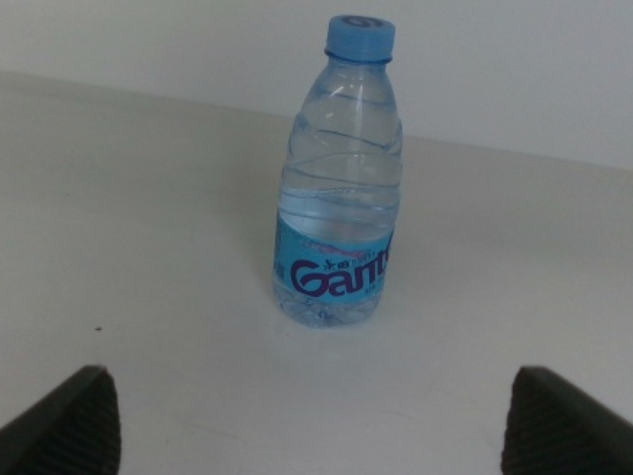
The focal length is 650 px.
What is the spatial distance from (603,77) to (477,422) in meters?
0.387

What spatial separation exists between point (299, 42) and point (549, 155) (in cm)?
25.5

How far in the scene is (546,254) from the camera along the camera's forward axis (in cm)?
47.1

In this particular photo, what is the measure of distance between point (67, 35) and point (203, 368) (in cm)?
45.0

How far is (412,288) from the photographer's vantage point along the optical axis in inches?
16.24

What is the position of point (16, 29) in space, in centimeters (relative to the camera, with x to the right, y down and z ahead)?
(-30.1, -20.9, 64.3)

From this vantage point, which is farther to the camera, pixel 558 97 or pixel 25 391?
pixel 558 97

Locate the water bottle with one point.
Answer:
[342, 177]

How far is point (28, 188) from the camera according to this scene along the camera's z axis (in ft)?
1.529

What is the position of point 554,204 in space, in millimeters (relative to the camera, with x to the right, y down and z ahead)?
(191, -26, 543)

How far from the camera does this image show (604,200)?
55.9cm

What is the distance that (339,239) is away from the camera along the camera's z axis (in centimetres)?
33.2

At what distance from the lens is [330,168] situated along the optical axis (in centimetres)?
31.9

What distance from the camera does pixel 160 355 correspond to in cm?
33.3

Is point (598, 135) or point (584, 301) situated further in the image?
point (598, 135)

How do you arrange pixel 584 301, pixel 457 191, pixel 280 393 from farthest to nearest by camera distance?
pixel 457 191 → pixel 584 301 → pixel 280 393

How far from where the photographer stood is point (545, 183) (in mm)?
579

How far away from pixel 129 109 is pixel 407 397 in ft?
1.389
